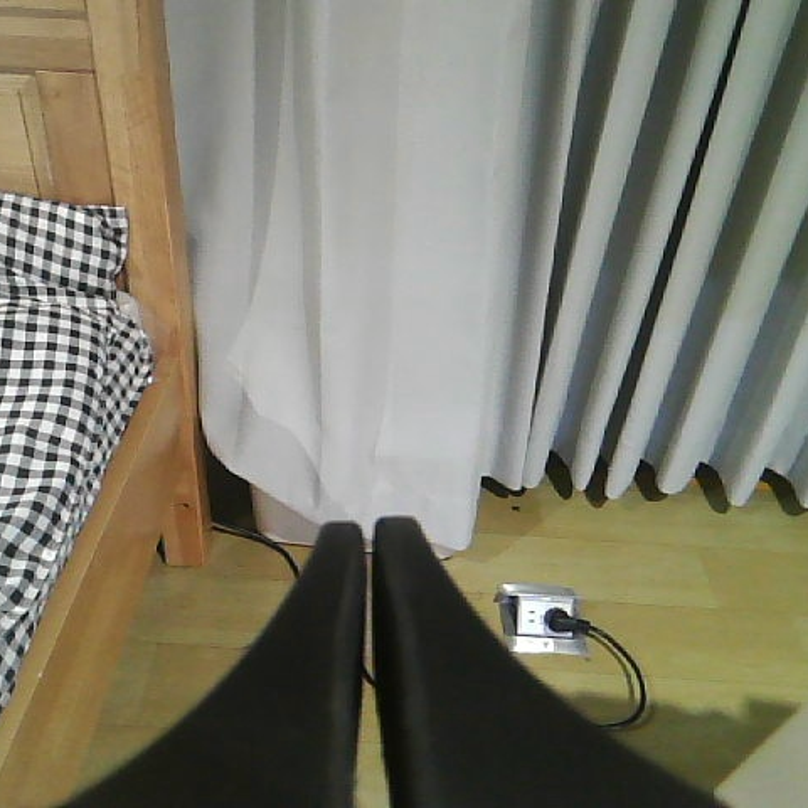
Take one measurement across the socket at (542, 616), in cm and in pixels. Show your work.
Actual size ≈ 10.1 cm
Edge pixels: (540, 651), (544, 584)
Size in the image = √((544 - 540)² + (651 - 584)²) = 67 px
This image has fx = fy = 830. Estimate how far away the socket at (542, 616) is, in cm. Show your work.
Depth = focal length × actual size / size in the image = 830 × 10.1 / 67 = 125.1 cm
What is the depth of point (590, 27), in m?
1.008
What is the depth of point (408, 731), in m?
0.072
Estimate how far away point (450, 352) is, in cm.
114.2
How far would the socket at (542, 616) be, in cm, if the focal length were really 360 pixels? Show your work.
Depth = focal length × actual size / size in the image = 360 × 10.1 / 67 = 54.3 cm
